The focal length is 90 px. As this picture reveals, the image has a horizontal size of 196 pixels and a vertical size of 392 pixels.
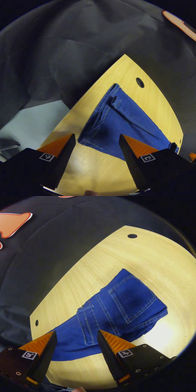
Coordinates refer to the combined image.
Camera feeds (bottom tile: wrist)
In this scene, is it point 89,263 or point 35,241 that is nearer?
point 35,241

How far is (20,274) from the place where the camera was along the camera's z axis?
0.964 feet

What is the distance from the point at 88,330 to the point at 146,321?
170 millimetres

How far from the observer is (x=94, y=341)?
21.9 cm

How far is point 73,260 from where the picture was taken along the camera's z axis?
1.379 feet

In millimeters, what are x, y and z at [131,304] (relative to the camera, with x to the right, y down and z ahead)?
(88, 29, 208)

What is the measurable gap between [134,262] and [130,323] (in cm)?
22.2

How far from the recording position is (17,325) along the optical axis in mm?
474

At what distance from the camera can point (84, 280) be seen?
371 millimetres

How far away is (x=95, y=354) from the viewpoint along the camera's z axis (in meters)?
0.223

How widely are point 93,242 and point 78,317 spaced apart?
16.48 inches

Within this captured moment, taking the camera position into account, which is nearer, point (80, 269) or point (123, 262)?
point (123, 262)

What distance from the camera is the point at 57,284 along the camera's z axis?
0.478 metres

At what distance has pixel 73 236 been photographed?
31.0 cm

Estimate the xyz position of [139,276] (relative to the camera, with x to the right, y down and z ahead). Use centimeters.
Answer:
(13.8, -6.3, 25.3)

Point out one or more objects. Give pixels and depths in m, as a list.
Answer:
- back pocket [132,300]: 0.211 m
- jeans [117,310]: 0.224 m

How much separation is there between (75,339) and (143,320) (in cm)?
22.3

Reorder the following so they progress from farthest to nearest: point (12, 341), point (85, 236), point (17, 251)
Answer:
point (12, 341) → point (85, 236) → point (17, 251)
